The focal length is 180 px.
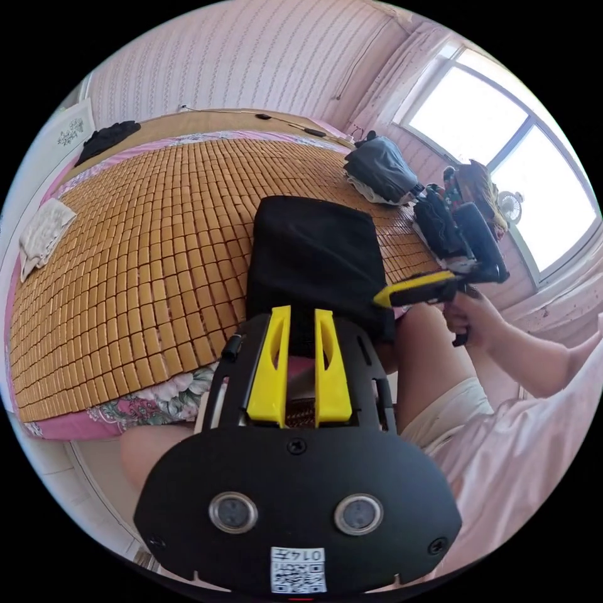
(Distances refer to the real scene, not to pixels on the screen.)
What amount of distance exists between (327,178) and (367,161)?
0.188 meters

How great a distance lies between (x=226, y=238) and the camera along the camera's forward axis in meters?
0.372

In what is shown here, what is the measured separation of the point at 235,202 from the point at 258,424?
53.5 centimetres

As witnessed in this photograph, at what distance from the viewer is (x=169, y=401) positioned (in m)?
0.233

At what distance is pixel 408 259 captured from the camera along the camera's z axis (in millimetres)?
578

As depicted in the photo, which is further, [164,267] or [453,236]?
[453,236]

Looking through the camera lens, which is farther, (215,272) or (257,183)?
(257,183)

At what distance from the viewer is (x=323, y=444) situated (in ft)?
0.151

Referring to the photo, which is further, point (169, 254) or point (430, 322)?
point (430, 322)

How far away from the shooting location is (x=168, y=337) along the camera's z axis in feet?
0.847

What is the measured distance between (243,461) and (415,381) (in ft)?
1.506

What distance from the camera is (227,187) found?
0.451 m

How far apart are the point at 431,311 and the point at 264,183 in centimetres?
69.0

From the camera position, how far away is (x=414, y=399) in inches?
13.19

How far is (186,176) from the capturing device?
0.418 meters

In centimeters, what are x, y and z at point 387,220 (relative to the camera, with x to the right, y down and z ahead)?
(35.8, -36.6, 65.1)

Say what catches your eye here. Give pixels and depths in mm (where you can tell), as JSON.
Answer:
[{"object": "white cloth", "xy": [41, 226]}, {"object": "black pants", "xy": [315, 257]}, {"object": "bamboo mat", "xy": [157, 219], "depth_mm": 330}]

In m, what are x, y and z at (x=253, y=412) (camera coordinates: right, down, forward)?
(-0.019, 0.041, 0.060)
